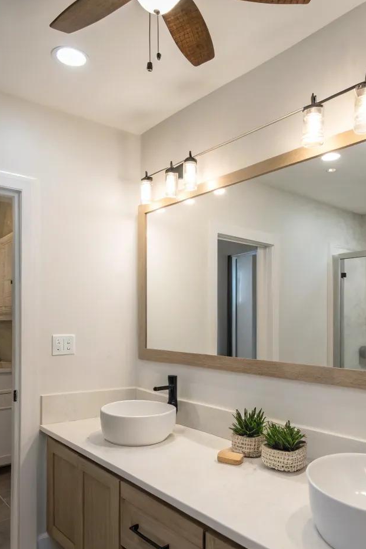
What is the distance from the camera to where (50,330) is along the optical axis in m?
2.43

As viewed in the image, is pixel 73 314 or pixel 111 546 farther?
pixel 73 314

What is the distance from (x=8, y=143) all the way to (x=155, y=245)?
94 centimetres

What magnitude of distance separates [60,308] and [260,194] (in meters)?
1.26

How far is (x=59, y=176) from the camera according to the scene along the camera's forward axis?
98.3 inches

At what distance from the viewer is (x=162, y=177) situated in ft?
8.53

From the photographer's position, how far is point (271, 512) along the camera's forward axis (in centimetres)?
127

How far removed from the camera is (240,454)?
1721 mm

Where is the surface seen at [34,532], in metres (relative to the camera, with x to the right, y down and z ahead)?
(-0.74, 1.31, 2.34)

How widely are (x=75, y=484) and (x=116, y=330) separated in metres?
0.86

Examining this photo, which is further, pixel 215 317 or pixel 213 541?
pixel 215 317

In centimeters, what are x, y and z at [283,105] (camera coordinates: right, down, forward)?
(44, -73, 185)

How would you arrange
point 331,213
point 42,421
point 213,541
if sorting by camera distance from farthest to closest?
1. point 42,421
2. point 331,213
3. point 213,541

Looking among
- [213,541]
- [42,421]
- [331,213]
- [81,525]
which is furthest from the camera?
[42,421]

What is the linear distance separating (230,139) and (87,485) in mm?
1696

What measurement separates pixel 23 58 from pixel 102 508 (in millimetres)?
1970

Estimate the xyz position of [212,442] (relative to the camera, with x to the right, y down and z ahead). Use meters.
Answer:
(0.14, 0.75, 1.98)

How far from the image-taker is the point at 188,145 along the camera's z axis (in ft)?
7.87

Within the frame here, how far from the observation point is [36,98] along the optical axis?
238 centimetres

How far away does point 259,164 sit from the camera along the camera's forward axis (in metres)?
1.93

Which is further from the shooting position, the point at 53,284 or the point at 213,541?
the point at 53,284

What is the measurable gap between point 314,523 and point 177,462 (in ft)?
2.29

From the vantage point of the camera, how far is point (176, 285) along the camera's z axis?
245cm
